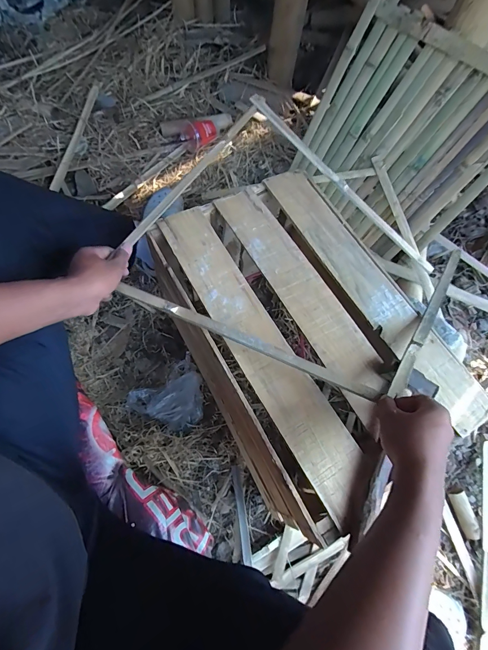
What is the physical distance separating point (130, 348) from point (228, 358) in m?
0.266

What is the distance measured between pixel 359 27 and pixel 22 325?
99.9 centimetres

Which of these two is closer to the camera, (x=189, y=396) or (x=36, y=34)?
(x=189, y=396)

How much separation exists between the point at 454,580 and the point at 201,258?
905 millimetres

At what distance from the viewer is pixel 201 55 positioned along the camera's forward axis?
112.3cm

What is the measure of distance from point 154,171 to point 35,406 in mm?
847

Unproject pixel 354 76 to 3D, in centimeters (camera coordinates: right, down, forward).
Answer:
(28.6, -64.3, 84.6)

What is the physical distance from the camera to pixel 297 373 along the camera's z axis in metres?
0.521

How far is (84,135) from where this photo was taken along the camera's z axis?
1.039 metres

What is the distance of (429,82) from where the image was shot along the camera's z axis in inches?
30.09

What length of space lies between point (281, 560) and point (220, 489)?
19.0 centimetres

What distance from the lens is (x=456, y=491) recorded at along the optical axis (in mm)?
784

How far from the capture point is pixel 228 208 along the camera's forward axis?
2.082ft

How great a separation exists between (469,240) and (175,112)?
3.509ft

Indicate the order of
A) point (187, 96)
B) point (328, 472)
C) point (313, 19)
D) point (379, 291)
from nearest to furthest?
point (328, 472)
point (379, 291)
point (187, 96)
point (313, 19)

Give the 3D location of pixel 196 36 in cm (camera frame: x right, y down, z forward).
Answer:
(-16.6, -101.0, 114.0)

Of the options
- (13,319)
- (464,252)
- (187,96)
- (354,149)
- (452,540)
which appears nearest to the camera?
(13,319)

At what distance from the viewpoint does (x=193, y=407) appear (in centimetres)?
76.1

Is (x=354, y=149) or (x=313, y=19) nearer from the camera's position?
(x=354, y=149)

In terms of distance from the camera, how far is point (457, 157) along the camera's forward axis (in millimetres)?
775

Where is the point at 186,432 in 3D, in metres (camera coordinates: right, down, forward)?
(-0.139, 0.259, 0.773)

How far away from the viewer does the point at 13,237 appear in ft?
1.761
